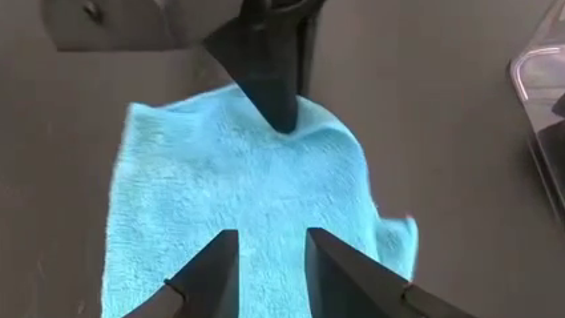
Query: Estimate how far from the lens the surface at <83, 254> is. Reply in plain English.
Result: About 22.8 centimetres.
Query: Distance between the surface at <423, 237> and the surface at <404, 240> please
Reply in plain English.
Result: Looks like 1.4 centimetres.
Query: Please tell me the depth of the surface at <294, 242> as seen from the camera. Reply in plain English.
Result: I'd estimate 24.2 centimetres.
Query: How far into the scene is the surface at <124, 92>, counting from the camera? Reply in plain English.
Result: It's roughly 27.6 centimetres from the lens.
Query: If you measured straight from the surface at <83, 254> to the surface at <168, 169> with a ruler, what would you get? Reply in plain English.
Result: roughly 6.9 centimetres
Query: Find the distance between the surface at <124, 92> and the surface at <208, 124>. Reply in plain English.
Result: About 6.3 centimetres.
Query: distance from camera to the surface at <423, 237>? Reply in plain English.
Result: The camera is 25.8 centimetres from the surface at <423, 237>.
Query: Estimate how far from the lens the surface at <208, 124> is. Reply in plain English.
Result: The surface at <208, 124> sits about 26.7 centimetres away.
